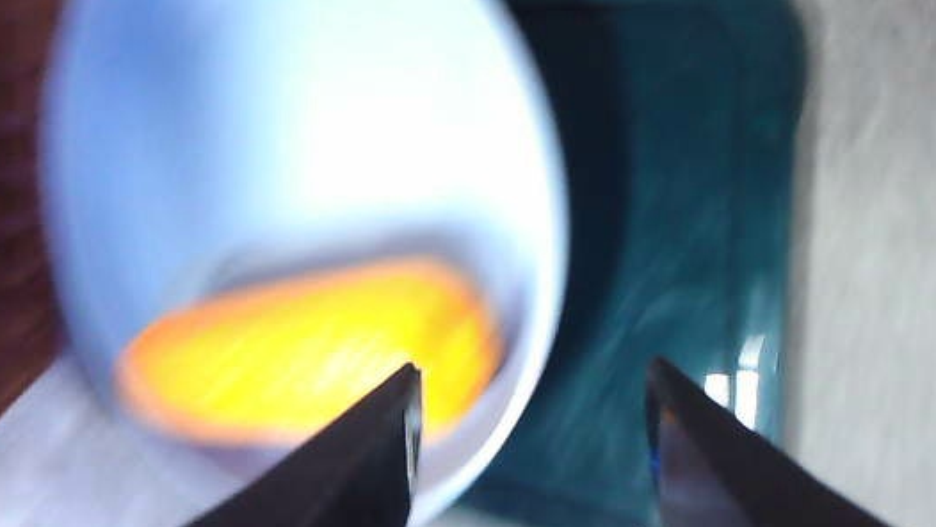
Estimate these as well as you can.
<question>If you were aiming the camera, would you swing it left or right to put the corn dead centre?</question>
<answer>Left.</answer>
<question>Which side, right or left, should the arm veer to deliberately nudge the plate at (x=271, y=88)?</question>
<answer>Left.</answer>
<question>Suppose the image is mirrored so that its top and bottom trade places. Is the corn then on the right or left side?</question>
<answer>Left.</answer>
